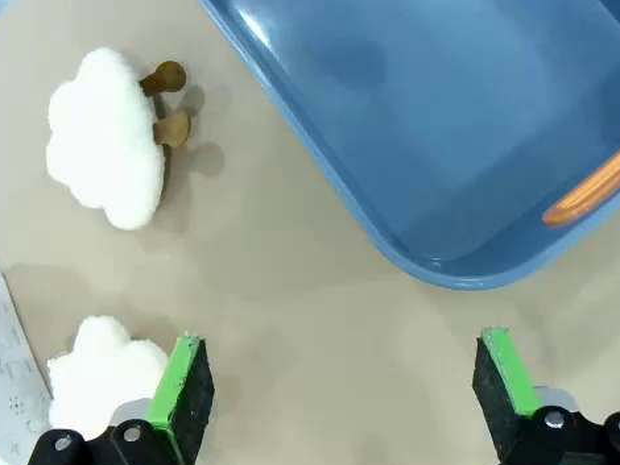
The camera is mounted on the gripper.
Camera distance of pixel (344, 239), in mm? 251 mm
Estimate how far from the lens pixel (152, 221) is. In mm, please. 273 mm
Is pixel (189, 173) less than 200 mm from the camera? no
Find the distance between pixel (442, 243) and the camera. In mm, please. 241 mm
How far is pixel (342, 265) to pixel (351, 235), in mm? 17 mm
From pixel (385, 355), how far is pixel (344, 239), in mm? 65 mm
Say how far pixel (442, 243) is from pixel (189, 173). In mm, please. 147 mm
